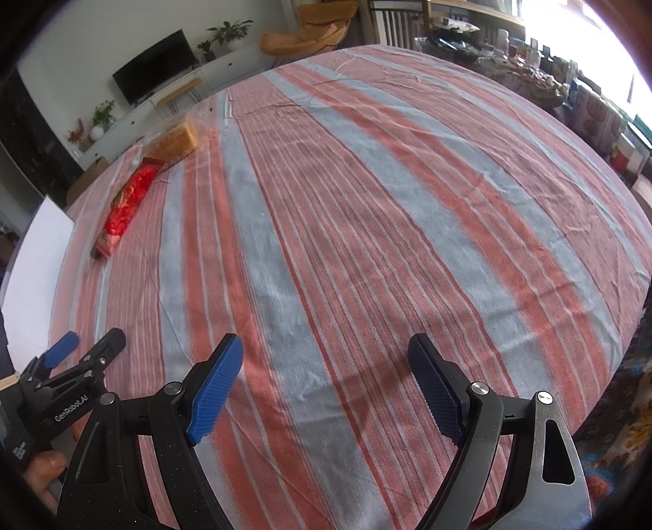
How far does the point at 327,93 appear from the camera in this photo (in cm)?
28.5

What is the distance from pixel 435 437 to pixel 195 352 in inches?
5.83

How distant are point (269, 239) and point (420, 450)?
0.521 feet

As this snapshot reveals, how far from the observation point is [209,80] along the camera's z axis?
6.019ft

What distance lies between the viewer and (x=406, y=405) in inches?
4.12

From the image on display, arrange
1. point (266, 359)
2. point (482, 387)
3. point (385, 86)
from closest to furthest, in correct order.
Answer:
point (482, 387), point (266, 359), point (385, 86)

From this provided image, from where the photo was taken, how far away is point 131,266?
0.200 metres

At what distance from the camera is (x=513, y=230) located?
13.5 centimetres

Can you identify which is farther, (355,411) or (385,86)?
(385,86)

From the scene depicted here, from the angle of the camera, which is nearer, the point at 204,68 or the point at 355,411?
the point at 355,411

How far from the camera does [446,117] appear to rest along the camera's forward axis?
212mm

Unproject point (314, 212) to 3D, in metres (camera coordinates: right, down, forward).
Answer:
(-0.006, -0.041, 0.176)

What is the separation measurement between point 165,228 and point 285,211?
13.2 cm

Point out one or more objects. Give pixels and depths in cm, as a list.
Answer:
- red packet (126,206): 22.4 cm
- cakes (175,141): 25.3 cm

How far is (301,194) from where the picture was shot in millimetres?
188

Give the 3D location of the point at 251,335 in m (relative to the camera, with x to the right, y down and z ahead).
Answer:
(-0.042, 0.039, 0.140)

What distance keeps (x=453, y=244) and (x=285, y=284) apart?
107 millimetres

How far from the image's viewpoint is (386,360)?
118mm
